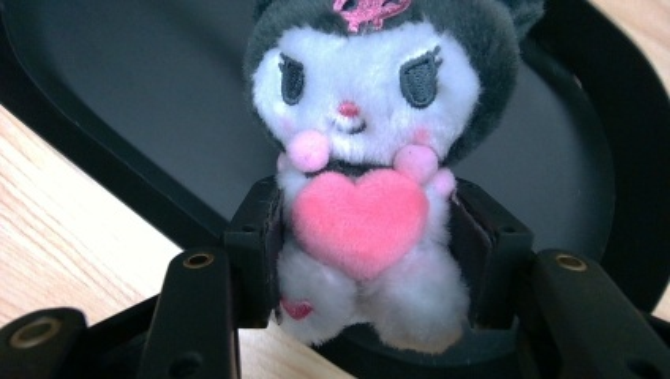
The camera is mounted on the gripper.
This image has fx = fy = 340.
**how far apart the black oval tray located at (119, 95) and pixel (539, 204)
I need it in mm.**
188mm

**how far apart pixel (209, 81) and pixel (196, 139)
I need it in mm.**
26mm

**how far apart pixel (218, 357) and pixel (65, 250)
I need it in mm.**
140mm

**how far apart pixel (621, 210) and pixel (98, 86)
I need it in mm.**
229mm

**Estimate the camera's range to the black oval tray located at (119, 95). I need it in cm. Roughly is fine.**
15cm

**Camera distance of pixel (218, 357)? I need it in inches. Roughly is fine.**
2in

